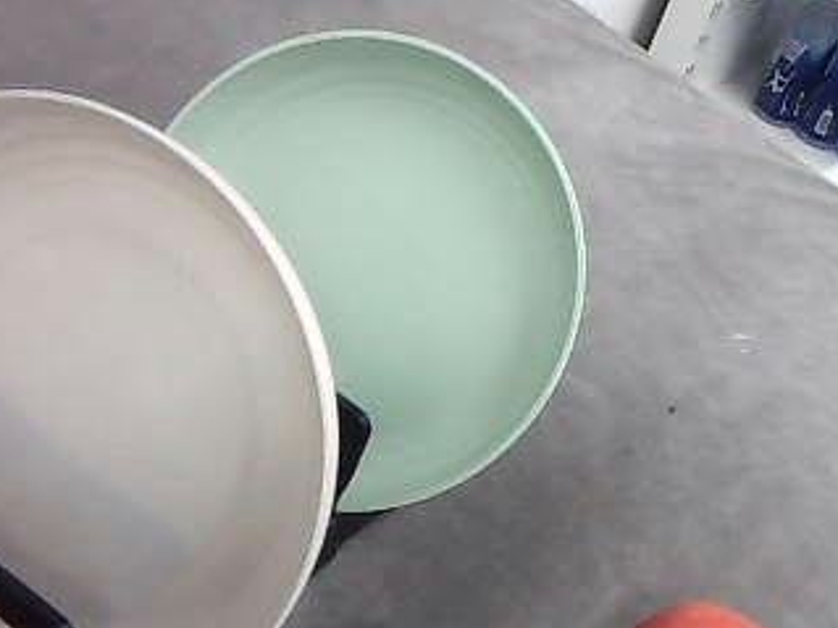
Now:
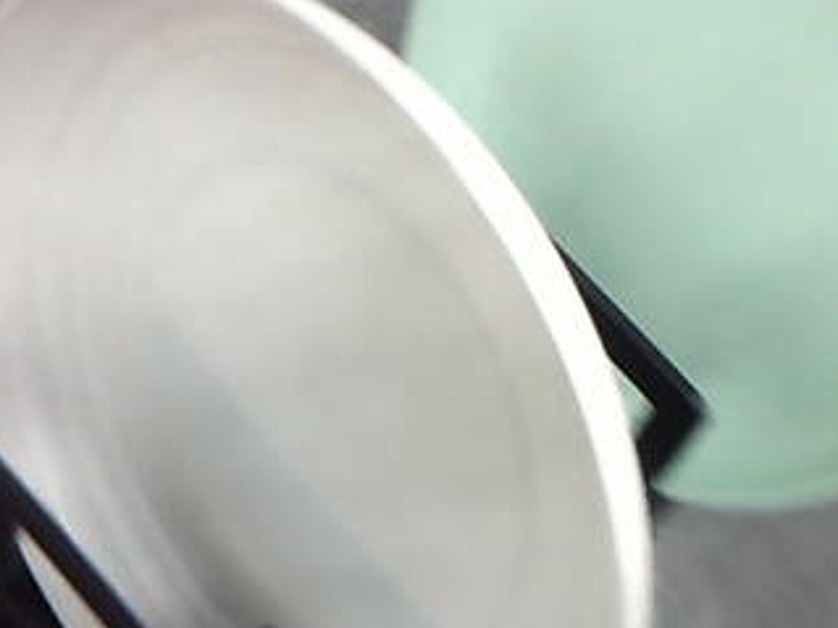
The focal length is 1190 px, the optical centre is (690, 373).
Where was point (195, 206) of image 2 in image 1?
[0, 278]
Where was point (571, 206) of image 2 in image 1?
hidden
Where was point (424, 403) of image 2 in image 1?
[172, 376]
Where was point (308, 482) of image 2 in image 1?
[82, 461]
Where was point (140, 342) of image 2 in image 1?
out of view
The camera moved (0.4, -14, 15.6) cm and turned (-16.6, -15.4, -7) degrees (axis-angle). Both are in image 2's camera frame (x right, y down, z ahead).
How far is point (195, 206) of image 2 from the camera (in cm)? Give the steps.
Same point in image 1: (0, 278)
Lens distortion: small
With the camera's turn undone = (0, 278) rotated by (16.6, 15.4, 7) degrees = (381, -121)
Disparity in y = -121 - 206 = -327 px
Pixels from centre = -121 - 373 = -494 px
Depth = (focal length * move down - pixels from centre * move ahead) / disparity = (1190 * (-14) - (-494) * 15.6) / (-327) = (-16660 - (-7706.4)) / (-327) = -8953.6 / (-327) = 27.4 cm
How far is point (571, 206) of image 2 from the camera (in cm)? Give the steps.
Same point in image 1: hidden, so can't triangulate
Depth by eye: about 38.0 cm
